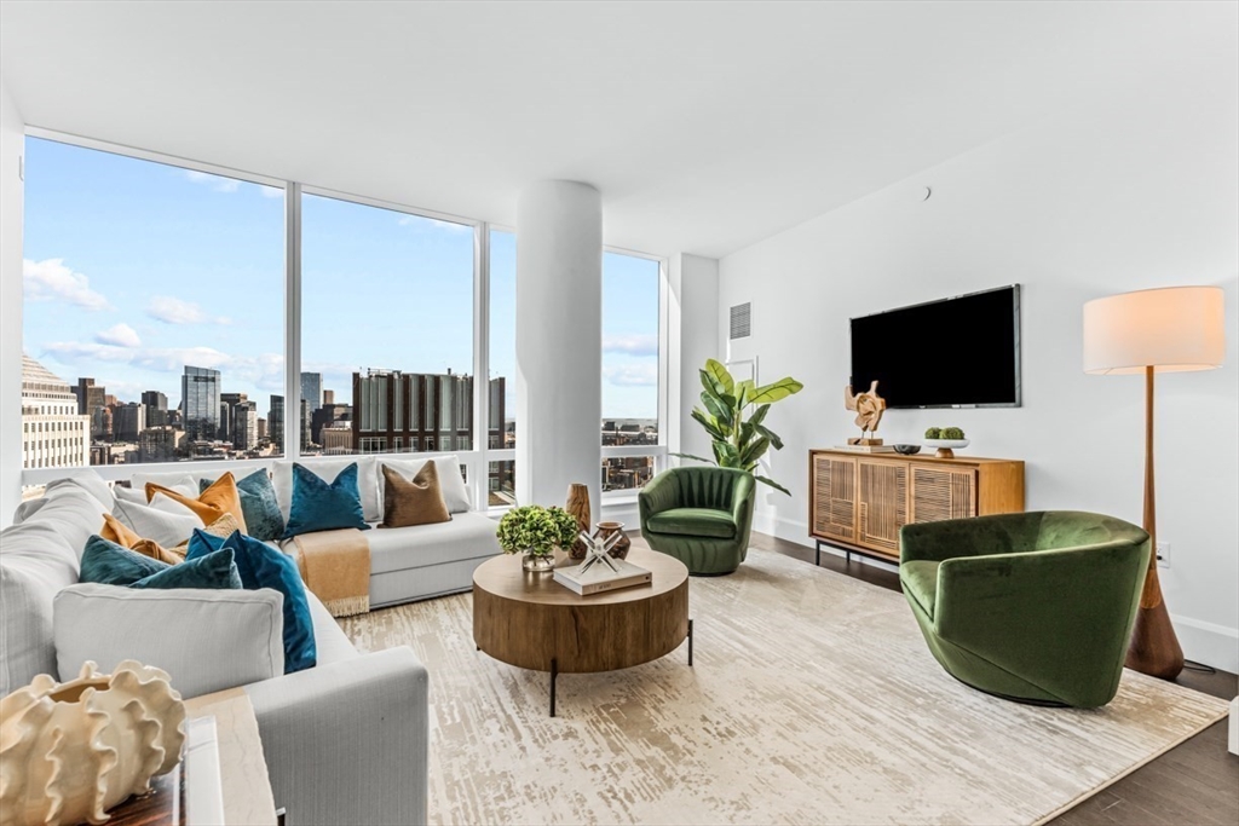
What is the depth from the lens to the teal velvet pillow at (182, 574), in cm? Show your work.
Edge pixels: (130, 584), (242, 584)
Real size across the line of sight ≈ 26.5 cm
Size in pixels = 242 − 130 = 112 px
Focal length ≈ 590 px
Depth = focal length × real size ÷ size in pixels = 590 × 26.5 ÷ 112 = 139.6 cm
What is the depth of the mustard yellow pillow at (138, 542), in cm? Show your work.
Edge pixels: (101, 526), (185, 554)
Real size across the line of sight ≈ 27.8 cm
Size in pixels = √((185 − 101)² + (554 − 526)²) = 89 px
Depth = focal length × real size ÷ size in pixels = 590 × 27.8 ÷ 89 = 184.3 cm
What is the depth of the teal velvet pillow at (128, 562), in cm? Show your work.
Edge pixels: (89, 537), (165, 569)
Real size across the line of sight ≈ 20.8 cm
Size in pixels = √((165 − 89)² + (569 − 537)²) = 82 px
Depth = focal length × real size ÷ size in pixels = 590 × 20.8 ÷ 82 = 149.7 cm
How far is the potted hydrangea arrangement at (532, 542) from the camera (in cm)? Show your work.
Edge pixels: (496, 535), (578, 535)
Real size across the line of sight ≈ 36.9 cm
Size in pixels = 578 − 496 = 82 px
Depth = focal length × real size ÷ size in pixels = 590 × 36.9 ÷ 82 = 265.5 cm
